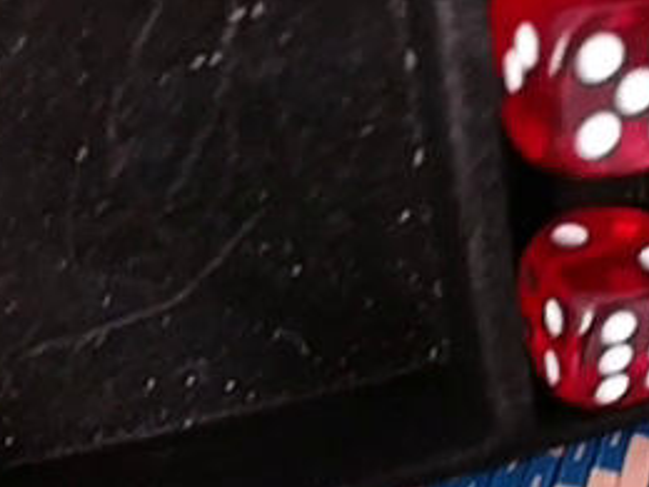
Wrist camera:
Check which of the point at 228,368 and the point at 58,41 is farther from the camera.

the point at 228,368

Check which of the point at 465,201 and the point at 108,445 is farther from the camera.

the point at 108,445

Please tell me the depth of the point at 26,228 as seen from the camera. (in centimetres) Roughly is fine. Write numbers in words.

eight centimetres

Give an estimate of the distance between the point at 228,368 and the point at 465,201. (in centimetres) Roughly is fine. Write numbers in words.

three centimetres

What's the distance to the point at 148,203 from the camera position (centimetres)? Roughly is fine. Write numbers in words.

eight centimetres

So how far away from us is the point at 535,141 in this picture (centimetres)? Roughly is fine. Write numbers in words.

seven centimetres

Straight-line distance, the point at 58,41 to the point at 26,228 (centimetres)? Roughly is fine. Write numbers in words.

two centimetres

